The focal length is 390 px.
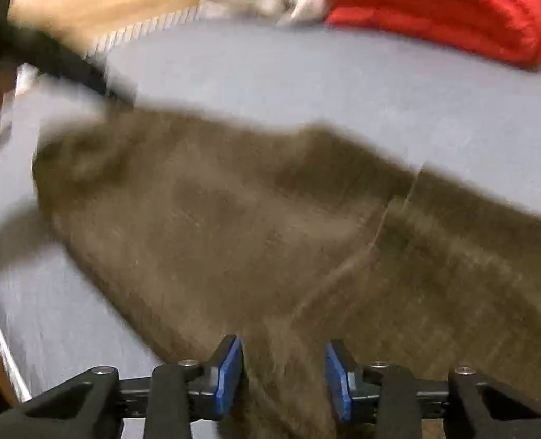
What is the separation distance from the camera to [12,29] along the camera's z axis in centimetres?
23.7

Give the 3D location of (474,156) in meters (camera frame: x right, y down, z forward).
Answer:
(0.239, -0.079, 0.415)

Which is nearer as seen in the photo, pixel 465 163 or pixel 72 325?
pixel 72 325

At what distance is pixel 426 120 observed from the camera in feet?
1.630

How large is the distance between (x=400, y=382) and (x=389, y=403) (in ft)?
0.039

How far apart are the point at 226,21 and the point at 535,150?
3.550ft

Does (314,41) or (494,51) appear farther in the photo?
(314,41)

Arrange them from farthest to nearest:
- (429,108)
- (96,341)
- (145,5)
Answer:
(145,5), (429,108), (96,341)

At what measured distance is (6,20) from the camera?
0.233 meters

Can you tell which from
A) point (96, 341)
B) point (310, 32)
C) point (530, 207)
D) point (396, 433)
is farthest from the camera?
point (310, 32)

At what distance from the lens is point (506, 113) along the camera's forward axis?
1.685 feet

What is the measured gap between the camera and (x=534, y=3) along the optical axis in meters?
0.634

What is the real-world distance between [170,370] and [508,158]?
0.462 m

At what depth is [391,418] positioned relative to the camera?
2.66 inches

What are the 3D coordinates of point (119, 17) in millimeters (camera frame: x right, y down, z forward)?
(-524, -708, 1153)

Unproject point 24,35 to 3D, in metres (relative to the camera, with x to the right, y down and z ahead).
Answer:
(-0.197, -0.152, 0.244)

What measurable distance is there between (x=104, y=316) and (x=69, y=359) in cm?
4.3

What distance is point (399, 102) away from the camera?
21.73 inches

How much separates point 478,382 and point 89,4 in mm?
1399

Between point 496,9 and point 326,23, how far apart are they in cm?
51.1

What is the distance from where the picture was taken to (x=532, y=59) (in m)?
0.666

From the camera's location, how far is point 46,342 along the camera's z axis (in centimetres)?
26.4
